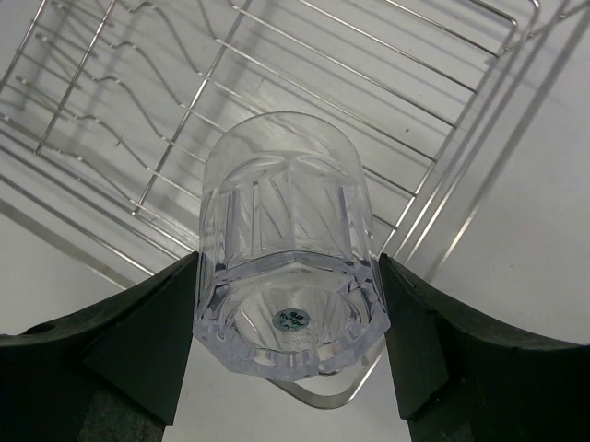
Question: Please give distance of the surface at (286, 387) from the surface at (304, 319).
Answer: 22.8 cm.

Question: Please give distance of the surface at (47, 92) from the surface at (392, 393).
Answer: 42.2 cm.

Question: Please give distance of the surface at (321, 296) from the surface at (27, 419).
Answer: 8.0 cm.

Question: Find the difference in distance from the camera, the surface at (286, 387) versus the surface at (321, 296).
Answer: 20.1 cm.

